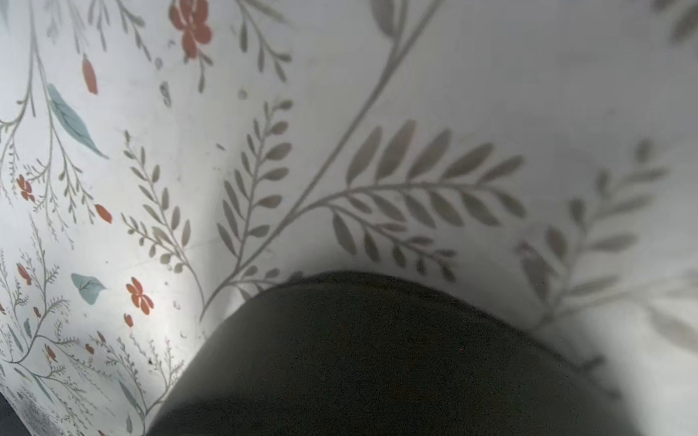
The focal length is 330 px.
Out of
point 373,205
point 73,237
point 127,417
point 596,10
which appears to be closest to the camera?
point 596,10

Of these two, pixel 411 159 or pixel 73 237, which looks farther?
pixel 73 237

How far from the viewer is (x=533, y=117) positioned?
0.060m

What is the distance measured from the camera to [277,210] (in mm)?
85

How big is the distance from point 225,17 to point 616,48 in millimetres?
68

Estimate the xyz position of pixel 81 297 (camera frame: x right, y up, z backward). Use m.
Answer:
(-0.143, -0.040, -0.154)

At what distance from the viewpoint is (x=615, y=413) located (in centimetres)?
7.3

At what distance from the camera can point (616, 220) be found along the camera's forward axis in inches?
2.43

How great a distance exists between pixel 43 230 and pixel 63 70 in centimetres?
9.5

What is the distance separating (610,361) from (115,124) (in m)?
0.135

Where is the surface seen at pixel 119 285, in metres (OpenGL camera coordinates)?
(-0.104, -0.029, -0.133)

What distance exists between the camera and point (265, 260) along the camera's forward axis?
0.309 ft

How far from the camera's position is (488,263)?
0.072 m

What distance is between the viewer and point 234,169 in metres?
0.085

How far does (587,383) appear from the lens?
0.072m

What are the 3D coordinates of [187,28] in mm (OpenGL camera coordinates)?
(-39, 42, -74)

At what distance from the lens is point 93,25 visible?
8.3 cm

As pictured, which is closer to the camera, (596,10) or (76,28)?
(596,10)

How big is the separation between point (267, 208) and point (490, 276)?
5.3 centimetres

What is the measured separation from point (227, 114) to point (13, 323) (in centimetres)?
31.1

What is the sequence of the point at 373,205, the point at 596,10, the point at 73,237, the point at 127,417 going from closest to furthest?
1. the point at 596,10
2. the point at 373,205
3. the point at 73,237
4. the point at 127,417

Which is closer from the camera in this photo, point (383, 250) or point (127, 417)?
point (383, 250)
